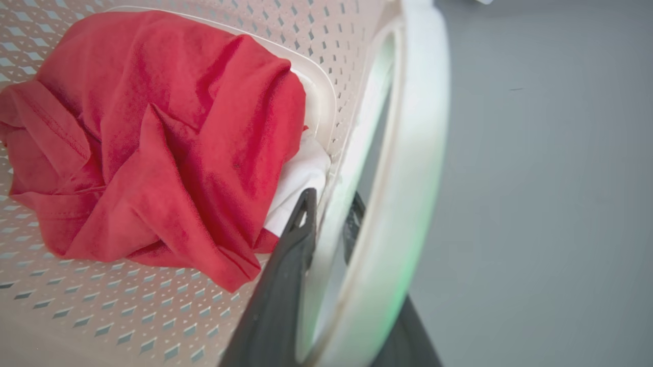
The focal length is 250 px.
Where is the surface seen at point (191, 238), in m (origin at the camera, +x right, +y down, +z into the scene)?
(-0.093, 0.040, 0.173)

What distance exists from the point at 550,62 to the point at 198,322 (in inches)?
18.82

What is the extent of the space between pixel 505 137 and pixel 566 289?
20.4 centimetres

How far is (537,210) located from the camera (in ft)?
1.004

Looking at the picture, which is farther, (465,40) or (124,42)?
(465,40)

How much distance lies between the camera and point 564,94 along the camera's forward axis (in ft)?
1.019

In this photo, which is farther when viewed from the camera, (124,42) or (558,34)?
(558,34)

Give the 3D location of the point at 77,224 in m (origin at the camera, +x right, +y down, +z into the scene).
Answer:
(-0.195, 0.035, 0.191)

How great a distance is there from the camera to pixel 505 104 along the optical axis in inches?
12.38

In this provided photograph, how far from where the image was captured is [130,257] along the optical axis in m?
0.193

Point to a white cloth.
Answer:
[299,184]

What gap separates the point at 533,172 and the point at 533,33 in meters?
0.182

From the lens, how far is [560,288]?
299 mm

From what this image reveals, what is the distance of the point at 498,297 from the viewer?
0.993 ft

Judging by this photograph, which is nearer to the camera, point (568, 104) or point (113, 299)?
point (113, 299)

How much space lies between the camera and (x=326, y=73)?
0.244m

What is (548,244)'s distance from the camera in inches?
11.94

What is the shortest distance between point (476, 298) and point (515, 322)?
55 mm
